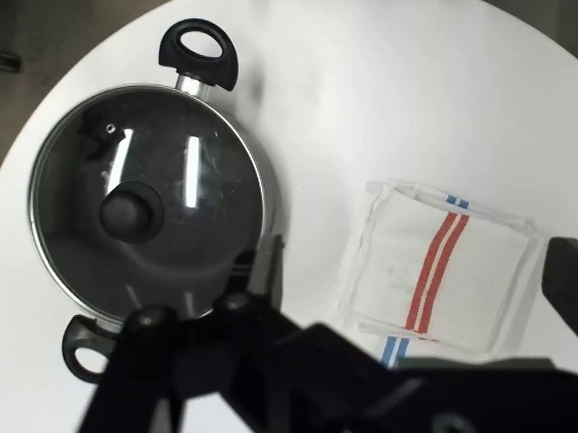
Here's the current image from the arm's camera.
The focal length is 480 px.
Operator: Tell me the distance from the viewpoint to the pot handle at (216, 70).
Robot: Around 45.2 cm.
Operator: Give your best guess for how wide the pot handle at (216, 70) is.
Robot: Around 5.4 cm.
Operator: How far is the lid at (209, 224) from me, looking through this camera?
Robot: Around 58.3 cm.
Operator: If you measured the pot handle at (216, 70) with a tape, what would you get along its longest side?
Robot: Around 7.6 cm.
